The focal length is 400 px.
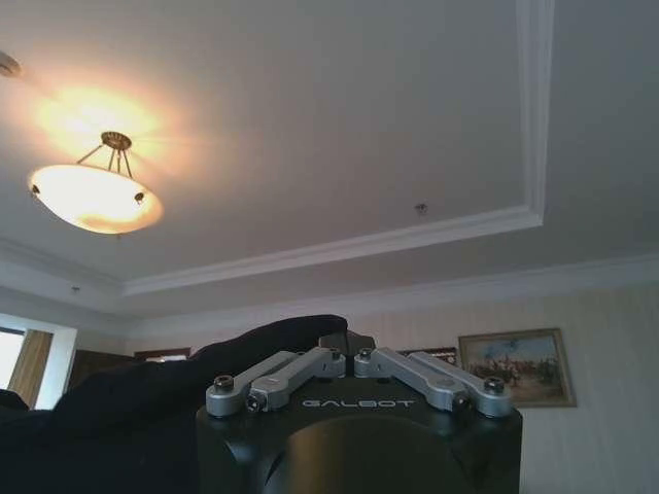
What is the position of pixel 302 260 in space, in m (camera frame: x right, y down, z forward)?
(-0.182, 0.086, 3.338)

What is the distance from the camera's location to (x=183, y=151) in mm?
2147

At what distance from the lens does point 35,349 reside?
4696 millimetres

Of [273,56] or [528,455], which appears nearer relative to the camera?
[273,56]

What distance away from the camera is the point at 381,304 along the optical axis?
394.8 centimetres

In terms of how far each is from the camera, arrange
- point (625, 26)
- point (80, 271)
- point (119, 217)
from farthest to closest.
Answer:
point (80, 271) → point (119, 217) → point (625, 26)

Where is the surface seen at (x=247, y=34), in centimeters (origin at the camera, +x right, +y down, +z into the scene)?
(-28.6, -80.9, 149.6)

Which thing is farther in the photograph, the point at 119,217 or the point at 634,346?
the point at 634,346

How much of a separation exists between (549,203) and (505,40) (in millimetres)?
1231

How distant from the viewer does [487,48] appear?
1.544 metres

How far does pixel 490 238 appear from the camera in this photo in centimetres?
283.6

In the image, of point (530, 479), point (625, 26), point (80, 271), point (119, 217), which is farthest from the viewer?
point (80, 271)

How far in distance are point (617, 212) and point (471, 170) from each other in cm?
105.5

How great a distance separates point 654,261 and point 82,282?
4.917m

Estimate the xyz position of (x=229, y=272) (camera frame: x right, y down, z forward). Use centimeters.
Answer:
(-85.5, 19.6, 363.0)

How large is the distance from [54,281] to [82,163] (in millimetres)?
2112

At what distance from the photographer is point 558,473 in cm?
290.4

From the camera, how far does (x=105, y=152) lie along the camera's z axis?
7.063ft

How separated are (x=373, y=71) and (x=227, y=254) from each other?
2216 mm

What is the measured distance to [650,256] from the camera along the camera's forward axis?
10.255 feet

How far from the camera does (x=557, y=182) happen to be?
2207 mm

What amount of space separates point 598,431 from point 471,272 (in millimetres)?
1460

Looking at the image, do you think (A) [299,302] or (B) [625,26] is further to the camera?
(A) [299,302]
